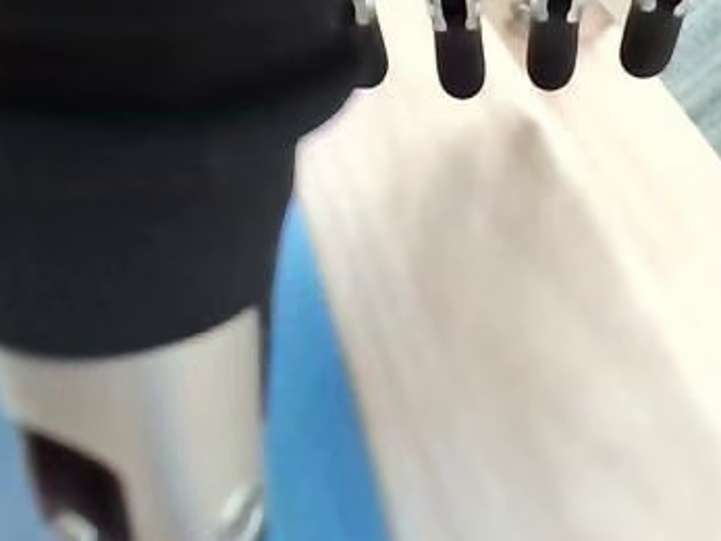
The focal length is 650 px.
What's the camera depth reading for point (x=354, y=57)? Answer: 6.6 cm.
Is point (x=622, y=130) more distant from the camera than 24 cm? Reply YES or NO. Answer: NO.
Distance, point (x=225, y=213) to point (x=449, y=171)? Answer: 12.7 cm.
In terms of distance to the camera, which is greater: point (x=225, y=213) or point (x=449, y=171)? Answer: Point (x=449, y=171).
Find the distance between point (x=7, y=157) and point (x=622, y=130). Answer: 16.2 cm.
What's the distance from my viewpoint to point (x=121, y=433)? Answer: 7.2 cm.
